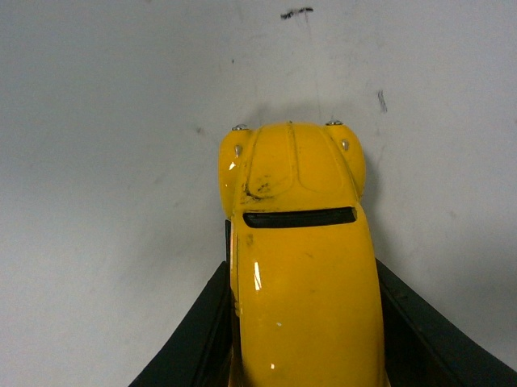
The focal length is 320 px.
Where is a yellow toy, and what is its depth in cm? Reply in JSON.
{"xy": [308, 316], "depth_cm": 7.4}
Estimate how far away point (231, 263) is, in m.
0.083
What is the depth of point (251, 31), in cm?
13.9
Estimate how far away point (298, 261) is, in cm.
7.9
